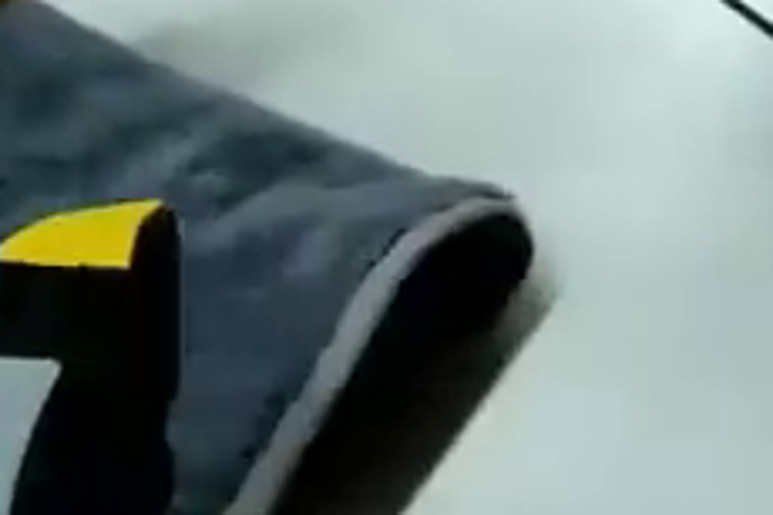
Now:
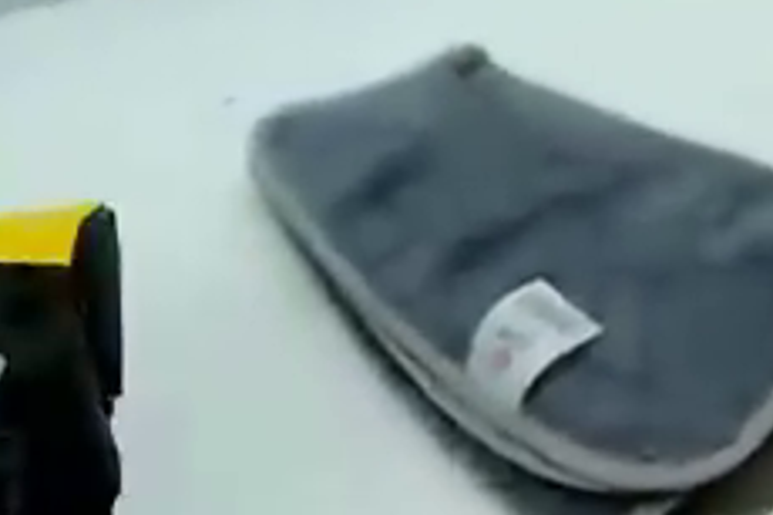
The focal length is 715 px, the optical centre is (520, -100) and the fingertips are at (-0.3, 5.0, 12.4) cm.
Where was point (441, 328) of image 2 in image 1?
out of view
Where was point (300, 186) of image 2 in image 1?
out of view
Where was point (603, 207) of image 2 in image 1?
[86, 177]
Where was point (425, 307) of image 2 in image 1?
out of view
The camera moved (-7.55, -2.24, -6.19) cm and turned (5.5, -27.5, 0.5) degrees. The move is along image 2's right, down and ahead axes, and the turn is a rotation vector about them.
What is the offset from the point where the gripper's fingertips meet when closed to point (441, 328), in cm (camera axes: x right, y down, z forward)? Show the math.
Same point in image 1: out of view, so can't triangulate
Depth ≈ 22.2 cm
Right of the camera ≈ -2.8 cm
Down from the camera ≈ 15.3 cm
Offset = (right, down, depth) - fingertips = (-2.8, 15.3, 22.2) - (-0.3, 5.0, 12.4) = (-2.5, 10.3, 9.8) cm
Is that point where the fingertips would close? no
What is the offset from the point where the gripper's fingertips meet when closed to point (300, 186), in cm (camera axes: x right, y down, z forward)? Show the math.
Same point in image 1: out of view, so can't triangulate
Depth ≈ 33.0 cm
Right of the camera ≈ -11.2 cm
Down from the camera ≈ 14.5 cm
Offset = (right, down, depth) - fingertips = (-11.2, 14.5, 33.0) - (-0.3, 5.0, 12.4) = (-10.9, 9.5, 20.6) cm
Is that point where the fingertips would close? no
